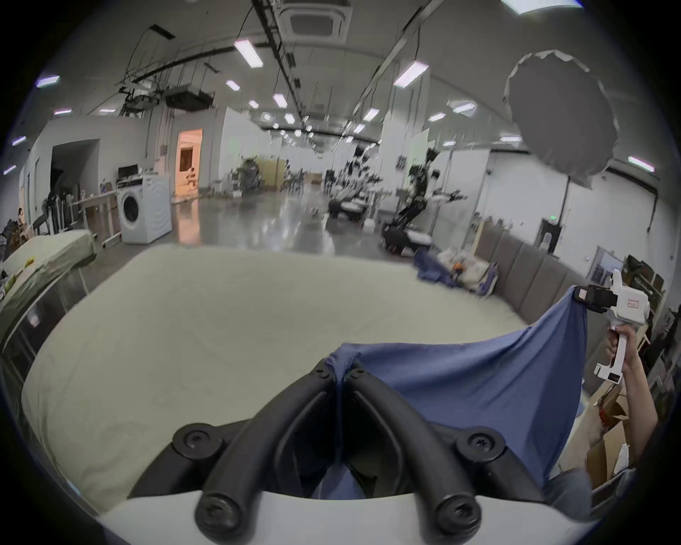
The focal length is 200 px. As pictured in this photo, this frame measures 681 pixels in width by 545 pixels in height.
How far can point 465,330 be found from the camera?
2.232ft

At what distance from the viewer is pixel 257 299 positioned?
2.127 feet

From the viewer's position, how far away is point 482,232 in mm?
1117

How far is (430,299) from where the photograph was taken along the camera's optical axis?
868 mm

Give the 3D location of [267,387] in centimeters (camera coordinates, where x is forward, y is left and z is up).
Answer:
(37.4, 15.8, -24.6)

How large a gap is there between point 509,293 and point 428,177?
207.9cm

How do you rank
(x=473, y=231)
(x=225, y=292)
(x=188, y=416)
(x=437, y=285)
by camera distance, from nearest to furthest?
(x=188, y=416) < (x=225, y=292) < (x=437, y=285) < (x=473, y=231)

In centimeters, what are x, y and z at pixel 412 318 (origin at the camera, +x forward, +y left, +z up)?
(71.0, -26.8, -16.8)

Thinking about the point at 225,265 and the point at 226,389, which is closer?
the point at 226,389

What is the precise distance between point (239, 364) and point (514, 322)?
118.5cm

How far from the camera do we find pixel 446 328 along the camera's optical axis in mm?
680

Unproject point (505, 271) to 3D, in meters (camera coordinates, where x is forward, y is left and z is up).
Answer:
(0.896, -0.939, 0.013)

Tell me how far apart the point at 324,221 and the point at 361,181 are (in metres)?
1.17

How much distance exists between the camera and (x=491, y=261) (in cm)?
101.9

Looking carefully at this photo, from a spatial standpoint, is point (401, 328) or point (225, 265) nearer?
point (401, 328)

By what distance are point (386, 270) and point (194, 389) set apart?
39.46 inches

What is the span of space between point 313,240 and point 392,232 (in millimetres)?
1159

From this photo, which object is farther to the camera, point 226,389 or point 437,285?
point 437,285

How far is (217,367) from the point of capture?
38.2 cm

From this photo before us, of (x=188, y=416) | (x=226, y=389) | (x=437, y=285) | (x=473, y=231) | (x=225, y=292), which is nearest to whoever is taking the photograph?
(x=188, y=416)

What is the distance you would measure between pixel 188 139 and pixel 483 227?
825.6 cm

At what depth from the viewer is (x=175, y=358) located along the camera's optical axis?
35.6 centimetres

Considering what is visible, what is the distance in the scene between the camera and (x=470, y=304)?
0.89 m
